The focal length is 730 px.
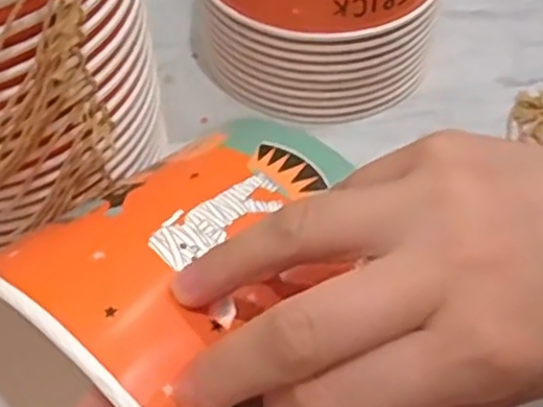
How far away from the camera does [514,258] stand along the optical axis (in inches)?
7.80

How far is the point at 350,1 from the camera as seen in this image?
41.2cm

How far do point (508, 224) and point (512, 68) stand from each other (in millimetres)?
349

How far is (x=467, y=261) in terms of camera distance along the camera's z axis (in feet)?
0.642

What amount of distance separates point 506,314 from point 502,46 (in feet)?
1.266

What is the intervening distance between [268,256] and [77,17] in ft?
0.450

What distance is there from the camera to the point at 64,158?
333 mm

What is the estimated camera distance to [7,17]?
26.4cm

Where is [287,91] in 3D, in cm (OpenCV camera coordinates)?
(1.0, -7.4, 46.6)

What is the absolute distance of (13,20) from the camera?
0.873ft

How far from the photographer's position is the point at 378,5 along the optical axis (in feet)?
1.379

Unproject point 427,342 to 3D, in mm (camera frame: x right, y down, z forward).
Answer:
(39, 34, 193)

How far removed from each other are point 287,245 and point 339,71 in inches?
10.19

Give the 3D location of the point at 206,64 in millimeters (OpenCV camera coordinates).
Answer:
(-48, -102, 519)

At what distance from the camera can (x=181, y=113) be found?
1.609 feet

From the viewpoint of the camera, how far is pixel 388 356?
0.194 m
